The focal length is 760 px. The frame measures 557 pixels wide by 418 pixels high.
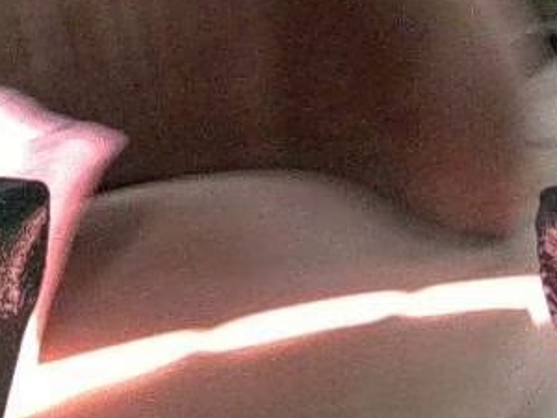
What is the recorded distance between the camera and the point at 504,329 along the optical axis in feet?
2.393

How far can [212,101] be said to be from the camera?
0.934 metres

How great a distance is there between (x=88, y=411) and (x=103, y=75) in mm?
426

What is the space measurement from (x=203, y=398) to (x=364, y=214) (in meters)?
0.324

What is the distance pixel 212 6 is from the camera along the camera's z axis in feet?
2.958

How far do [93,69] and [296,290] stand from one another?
0.377 meters

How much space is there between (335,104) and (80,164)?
303 millimetres

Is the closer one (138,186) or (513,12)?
(513,12)

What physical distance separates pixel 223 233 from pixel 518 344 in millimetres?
320

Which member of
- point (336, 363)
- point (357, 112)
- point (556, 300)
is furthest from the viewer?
point (357, 112)

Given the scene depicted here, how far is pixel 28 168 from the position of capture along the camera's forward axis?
71.3 cm

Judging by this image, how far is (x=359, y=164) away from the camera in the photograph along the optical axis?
2.950 feet

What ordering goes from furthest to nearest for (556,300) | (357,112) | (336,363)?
(357,112) → (336,363) → (556,300)

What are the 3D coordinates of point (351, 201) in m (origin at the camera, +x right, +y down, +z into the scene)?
(0.086, -0.010, 0.909)

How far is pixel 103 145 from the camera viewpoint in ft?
2.607

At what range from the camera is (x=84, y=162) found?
76.0 cm

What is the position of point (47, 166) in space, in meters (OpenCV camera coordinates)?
(-0.224, -0.041, 0.725)

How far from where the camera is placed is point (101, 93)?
91.1cm

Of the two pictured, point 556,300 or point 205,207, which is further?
point 205,207

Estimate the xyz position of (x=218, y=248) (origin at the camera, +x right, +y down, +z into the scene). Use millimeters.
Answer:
(-65, 41, 822)

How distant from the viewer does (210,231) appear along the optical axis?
2.778ft

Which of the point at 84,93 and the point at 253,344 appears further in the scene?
the point at 84,93

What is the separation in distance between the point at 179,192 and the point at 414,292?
323mm
